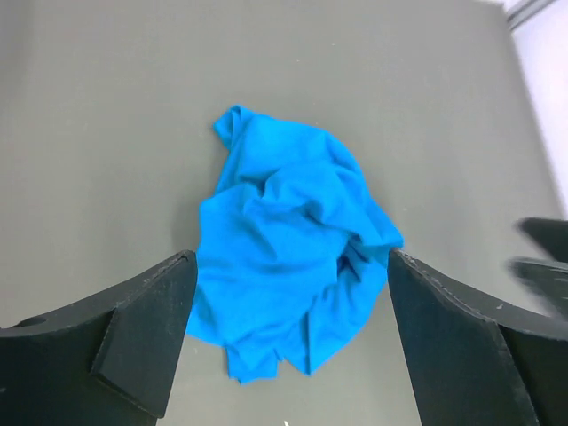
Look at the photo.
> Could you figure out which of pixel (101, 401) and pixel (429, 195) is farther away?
Pixel (429, 195)
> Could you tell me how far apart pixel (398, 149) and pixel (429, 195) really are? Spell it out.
Eight centimetres
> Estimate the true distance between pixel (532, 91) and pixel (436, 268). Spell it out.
Forty-five centimetres
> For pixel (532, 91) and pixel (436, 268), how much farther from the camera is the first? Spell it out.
Nineteen centimetres
